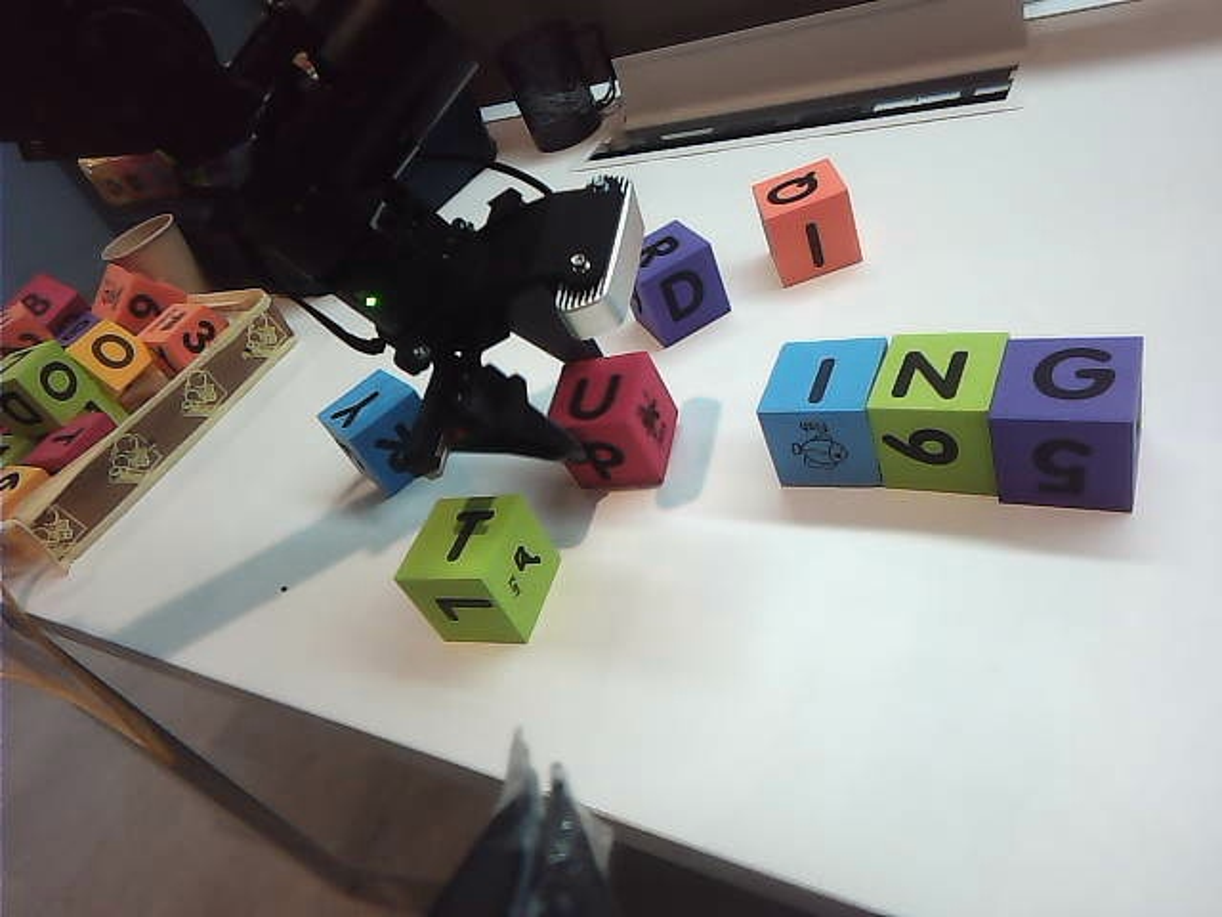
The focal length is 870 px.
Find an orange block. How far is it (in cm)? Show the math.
Location: (804, 205)
Opposite edges: (793, 171), (824, 271)
Apparent size = √((824 − 793)² + (271 − 171)²) = 105 px
Physical size ≈ 6.7 cm
Depth = focal length × physical size ÷ apparent size = 870 × 6.7 ÷ 105 = 55.5 cm
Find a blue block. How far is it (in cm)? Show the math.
Location: (812, 405)
Opposite edges: (820, 485), (823, 340)
Apparent size = √((823 − 820)² + (485 − 340)²) = 145 px
Physical size ≈ 7.0 cm
Depth = focal length × physical size ÷ apparent size = 870 × 7.0 ÷ 145 = 42.0 cm
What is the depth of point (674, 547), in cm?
42.8
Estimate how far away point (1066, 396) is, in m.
0.34
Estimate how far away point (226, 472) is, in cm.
64.6
